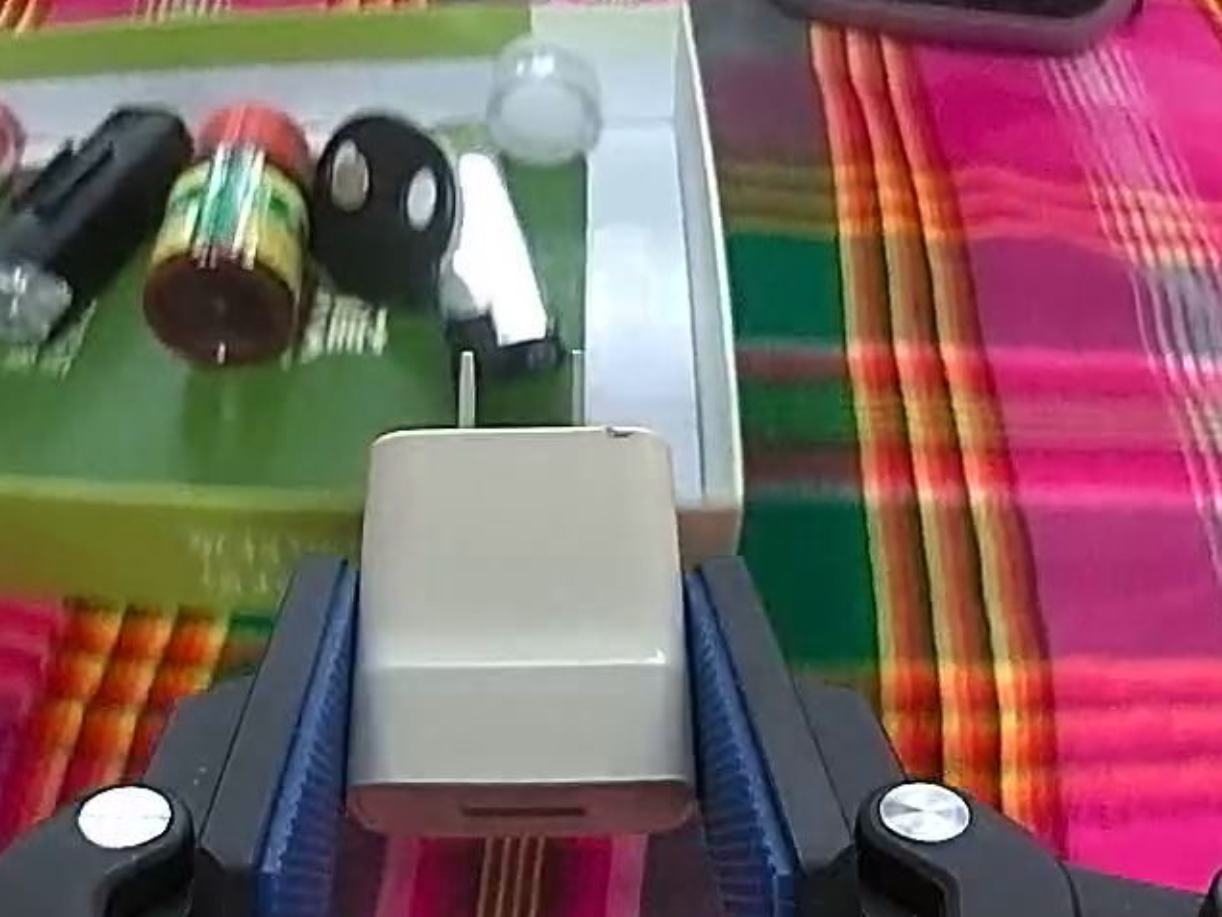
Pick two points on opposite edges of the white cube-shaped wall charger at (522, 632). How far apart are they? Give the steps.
Physical size ≈ 3.1 cm
Opposite edges: (359, 635), (684, 630)
Size in the image = √((684 - 359)² + (635 - 630)²) = 325 px
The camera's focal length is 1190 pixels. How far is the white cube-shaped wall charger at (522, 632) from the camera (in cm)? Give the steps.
Distance = focal length · physical size / size in the image = 1190 · 3.1 / 325 = 11.4 cm
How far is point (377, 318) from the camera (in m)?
0.251
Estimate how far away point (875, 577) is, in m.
0.198
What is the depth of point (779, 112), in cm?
30.0
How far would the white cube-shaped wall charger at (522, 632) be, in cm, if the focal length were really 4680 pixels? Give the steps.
Distance = focal length · physical size / size in the image = 4680 · 3.1 / 325 = 44.6 cm
